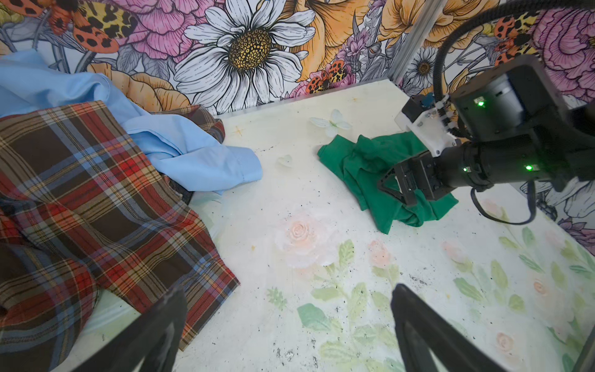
The distance from the fingertips to the light blue cloth seen at (205, 166) is 11.8 inches.
The axial distance from the jaws to the green cloth seen at (360, 161) is 14.6 inches.
To line up with the green cloth seen at (360, 161), the gripper must shift right.
